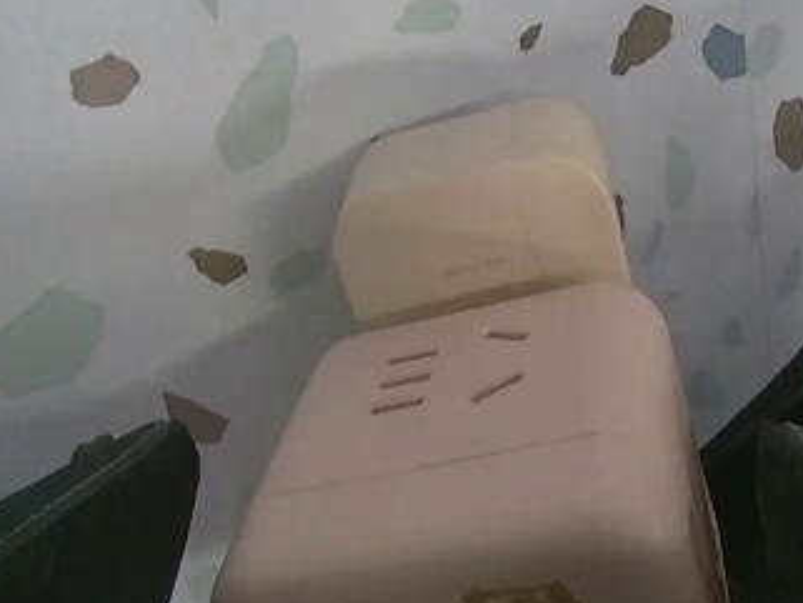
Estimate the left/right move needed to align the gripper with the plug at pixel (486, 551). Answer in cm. 0.4 cm right
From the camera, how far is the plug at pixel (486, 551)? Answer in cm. 10.3 cm
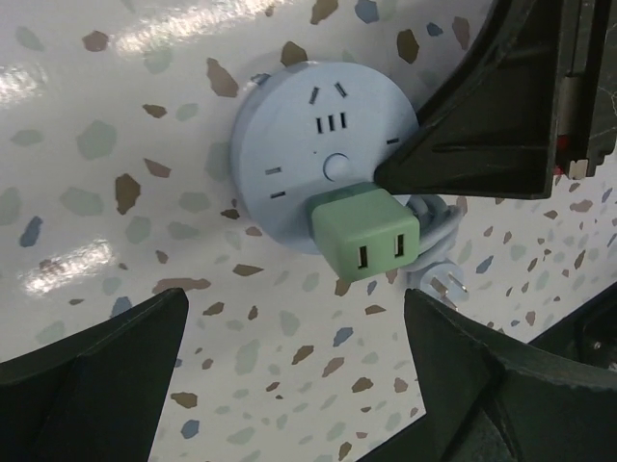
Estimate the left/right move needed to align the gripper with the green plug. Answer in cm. 3.0 cm right
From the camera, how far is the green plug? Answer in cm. 15.9 cm
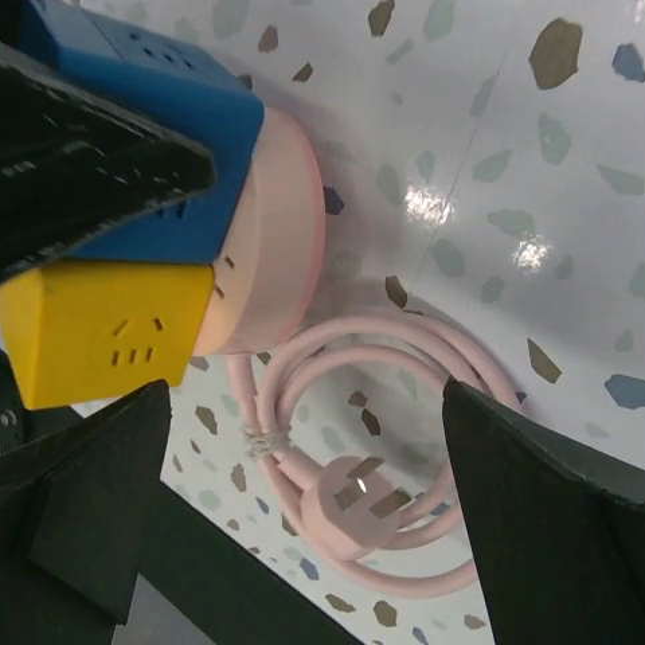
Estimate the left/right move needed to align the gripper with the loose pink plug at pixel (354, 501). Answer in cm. 1.8 cm right
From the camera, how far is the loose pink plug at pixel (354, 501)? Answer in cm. 20.1 cm
